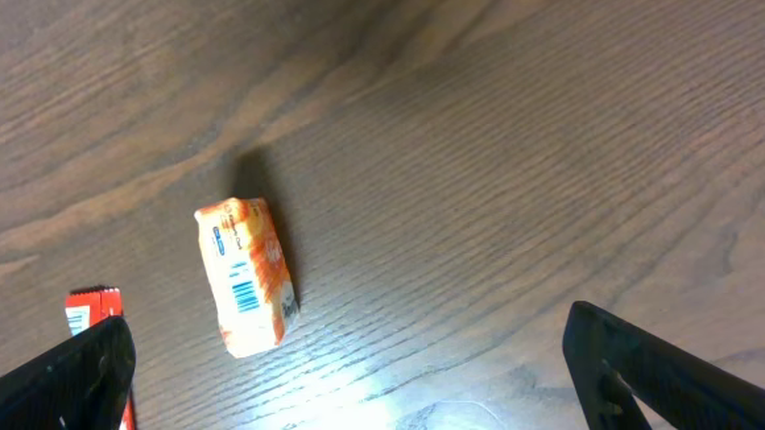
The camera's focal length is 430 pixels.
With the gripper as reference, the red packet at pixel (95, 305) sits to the left.
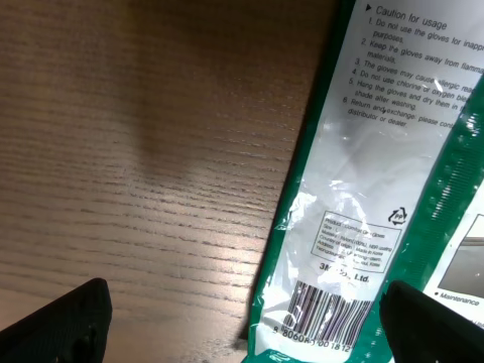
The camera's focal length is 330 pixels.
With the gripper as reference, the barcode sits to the right.
